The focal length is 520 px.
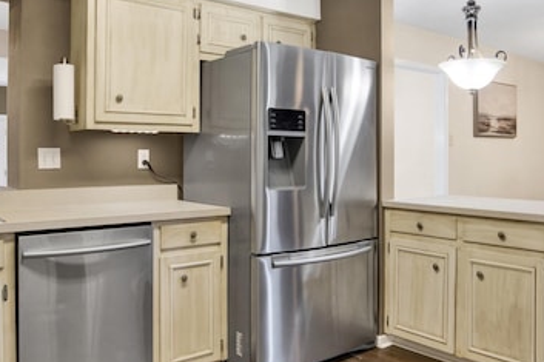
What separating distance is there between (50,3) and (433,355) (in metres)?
2.91

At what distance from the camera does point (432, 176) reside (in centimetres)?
536

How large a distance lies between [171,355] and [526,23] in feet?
14.1

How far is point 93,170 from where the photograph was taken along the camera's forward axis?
3040 millimetres

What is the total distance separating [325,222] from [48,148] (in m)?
1.57

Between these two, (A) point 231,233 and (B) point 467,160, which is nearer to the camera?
(A) point 231,233

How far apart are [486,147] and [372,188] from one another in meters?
3.30

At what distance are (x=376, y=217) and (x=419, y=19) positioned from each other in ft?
8.08

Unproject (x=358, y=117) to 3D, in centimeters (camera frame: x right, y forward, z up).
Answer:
(52, 306, 38)

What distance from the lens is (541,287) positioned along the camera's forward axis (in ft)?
7.85

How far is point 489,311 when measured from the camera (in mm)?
2615

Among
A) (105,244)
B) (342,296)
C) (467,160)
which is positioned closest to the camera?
(105,244)

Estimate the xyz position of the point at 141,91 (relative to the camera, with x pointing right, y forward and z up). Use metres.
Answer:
(-0.71, 2.86, 0.49)

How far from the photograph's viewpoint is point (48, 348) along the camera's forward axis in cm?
230

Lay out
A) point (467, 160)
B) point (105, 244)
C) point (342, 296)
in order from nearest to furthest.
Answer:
point (105, 244), point (342, 296), point (467, 160)

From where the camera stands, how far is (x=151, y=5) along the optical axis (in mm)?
2890

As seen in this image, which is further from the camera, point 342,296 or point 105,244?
point 342,296

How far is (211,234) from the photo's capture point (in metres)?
2.78

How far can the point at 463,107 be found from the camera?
5538 millimetres

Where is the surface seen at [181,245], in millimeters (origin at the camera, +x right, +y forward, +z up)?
(-455, 2673, -325)

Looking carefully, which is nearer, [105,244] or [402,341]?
[105,244]

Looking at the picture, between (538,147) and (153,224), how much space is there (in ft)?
19.4

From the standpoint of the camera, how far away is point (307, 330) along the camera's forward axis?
2828mm
